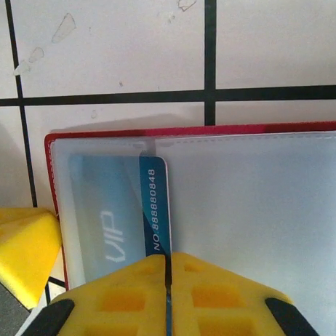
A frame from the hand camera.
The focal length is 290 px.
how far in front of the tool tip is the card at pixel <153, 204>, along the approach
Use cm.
2 cm
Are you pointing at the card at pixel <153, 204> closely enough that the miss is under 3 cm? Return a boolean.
True
